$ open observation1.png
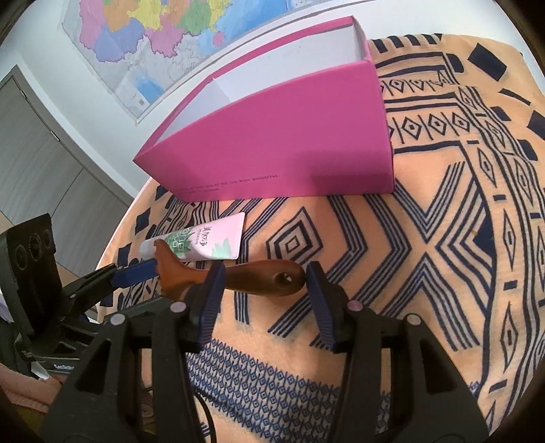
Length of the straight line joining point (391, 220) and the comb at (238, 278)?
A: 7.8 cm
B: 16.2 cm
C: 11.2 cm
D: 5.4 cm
C
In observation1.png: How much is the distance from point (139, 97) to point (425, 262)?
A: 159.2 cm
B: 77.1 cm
B
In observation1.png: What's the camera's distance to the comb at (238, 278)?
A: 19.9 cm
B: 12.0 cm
B
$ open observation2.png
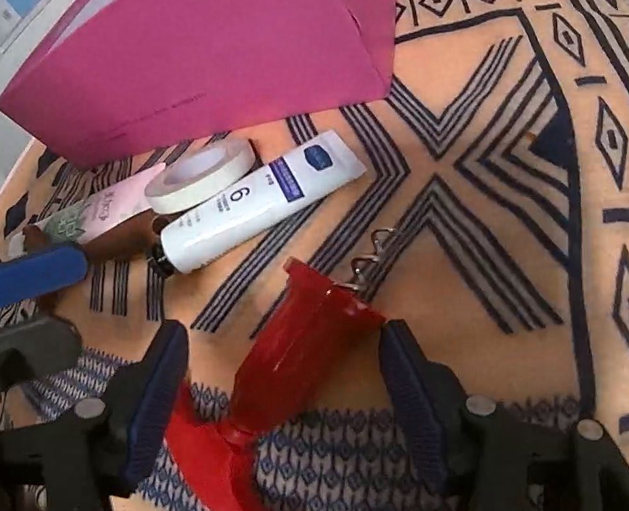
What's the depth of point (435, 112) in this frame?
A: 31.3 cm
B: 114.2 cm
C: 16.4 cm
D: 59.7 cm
C
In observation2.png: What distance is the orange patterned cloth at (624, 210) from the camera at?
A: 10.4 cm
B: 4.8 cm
A
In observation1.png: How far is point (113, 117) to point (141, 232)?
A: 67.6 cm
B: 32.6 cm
A
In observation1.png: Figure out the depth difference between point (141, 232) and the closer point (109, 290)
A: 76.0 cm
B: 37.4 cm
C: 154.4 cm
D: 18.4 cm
D
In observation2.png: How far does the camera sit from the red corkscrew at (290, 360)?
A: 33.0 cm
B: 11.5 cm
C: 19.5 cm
B
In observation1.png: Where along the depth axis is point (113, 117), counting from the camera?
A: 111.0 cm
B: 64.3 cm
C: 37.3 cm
B
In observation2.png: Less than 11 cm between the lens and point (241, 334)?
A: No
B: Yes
A
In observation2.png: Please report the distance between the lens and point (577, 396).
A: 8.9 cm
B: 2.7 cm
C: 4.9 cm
A
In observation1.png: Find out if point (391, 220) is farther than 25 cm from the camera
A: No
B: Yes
A
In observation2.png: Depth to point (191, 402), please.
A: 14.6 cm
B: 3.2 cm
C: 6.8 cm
A
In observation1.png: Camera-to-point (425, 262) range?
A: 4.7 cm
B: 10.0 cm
B
